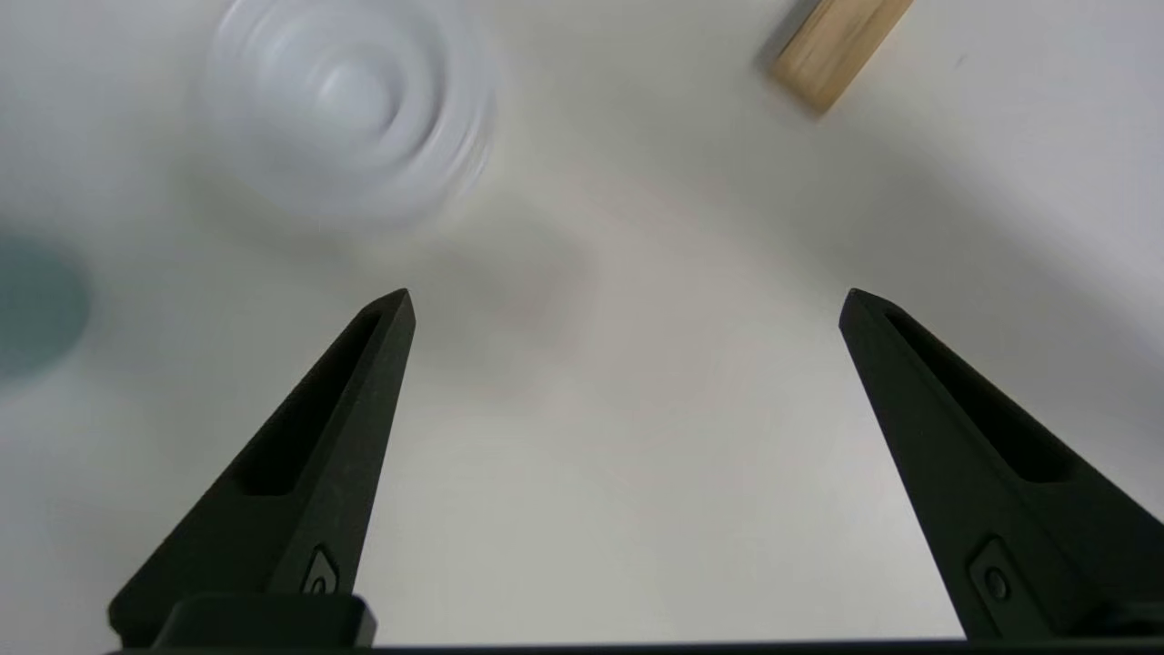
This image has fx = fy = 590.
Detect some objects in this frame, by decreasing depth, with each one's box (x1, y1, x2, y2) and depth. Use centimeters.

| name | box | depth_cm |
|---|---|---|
| teal round object | [0, 233, 90, 382] | 25.4 |
| wooden block | [768, 0, 912, 114] | 23.5 |
| clear plastic lid | [203, 0, 493, 228] | 23.2 |

